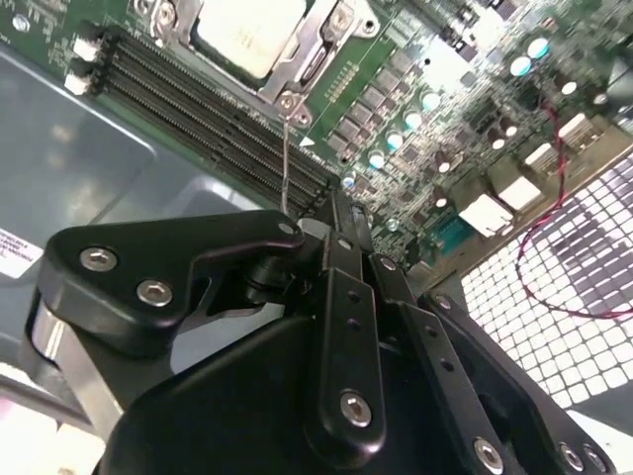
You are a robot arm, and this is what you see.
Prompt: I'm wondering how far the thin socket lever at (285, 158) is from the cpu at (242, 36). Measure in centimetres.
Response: 6.8 cm.

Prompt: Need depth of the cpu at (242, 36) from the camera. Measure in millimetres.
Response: 185 mm.

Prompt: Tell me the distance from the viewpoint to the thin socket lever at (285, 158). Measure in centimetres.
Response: 22.8 cm.

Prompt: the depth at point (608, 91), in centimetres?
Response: 18.2 cm.

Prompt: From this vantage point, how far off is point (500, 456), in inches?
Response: 2.6 in.

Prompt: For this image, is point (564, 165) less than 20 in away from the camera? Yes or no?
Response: Yes.

